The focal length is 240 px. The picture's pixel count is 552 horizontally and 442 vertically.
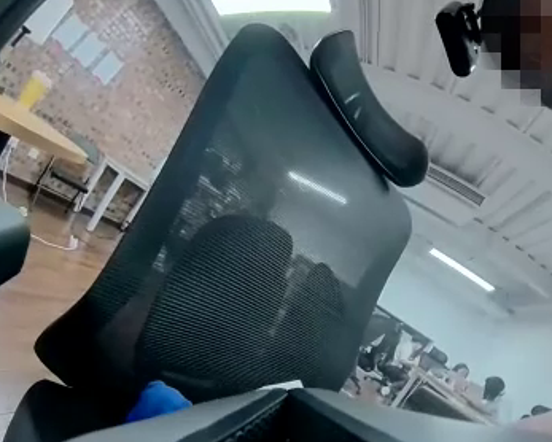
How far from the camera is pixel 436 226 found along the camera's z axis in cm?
306.5

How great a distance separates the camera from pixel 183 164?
241mm

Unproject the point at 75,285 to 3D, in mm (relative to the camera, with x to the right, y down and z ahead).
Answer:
(-1232, 347, 1188)

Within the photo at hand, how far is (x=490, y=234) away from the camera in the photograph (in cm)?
257.1

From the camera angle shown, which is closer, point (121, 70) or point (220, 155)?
point (220, 155)

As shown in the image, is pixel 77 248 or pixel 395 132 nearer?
pixel 395 132

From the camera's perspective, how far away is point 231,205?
27.1 centimetres

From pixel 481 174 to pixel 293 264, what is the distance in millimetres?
2959

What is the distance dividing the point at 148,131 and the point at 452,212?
3.800m

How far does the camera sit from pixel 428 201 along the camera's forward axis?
271.5 cm

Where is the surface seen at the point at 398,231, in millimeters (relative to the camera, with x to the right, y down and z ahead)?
(265, 17, 488)

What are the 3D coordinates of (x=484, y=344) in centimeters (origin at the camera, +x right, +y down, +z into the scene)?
(344.2, 187.7, 282.4)

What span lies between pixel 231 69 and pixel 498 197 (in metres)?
3.222

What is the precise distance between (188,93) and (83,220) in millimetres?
2040

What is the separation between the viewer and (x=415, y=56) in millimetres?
1750

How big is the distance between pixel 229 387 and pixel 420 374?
295.7 centimetres

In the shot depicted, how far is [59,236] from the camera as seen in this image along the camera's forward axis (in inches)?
63.94

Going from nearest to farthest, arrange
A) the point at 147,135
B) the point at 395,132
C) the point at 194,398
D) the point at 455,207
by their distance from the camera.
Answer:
the point at 194,398
the point at 395,132
the point at 455,207
the point at 147,135

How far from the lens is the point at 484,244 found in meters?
2.589

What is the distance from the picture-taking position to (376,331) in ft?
5.619

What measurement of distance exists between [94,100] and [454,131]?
136.47 inches

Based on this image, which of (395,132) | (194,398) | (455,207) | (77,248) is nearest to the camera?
(194,398)
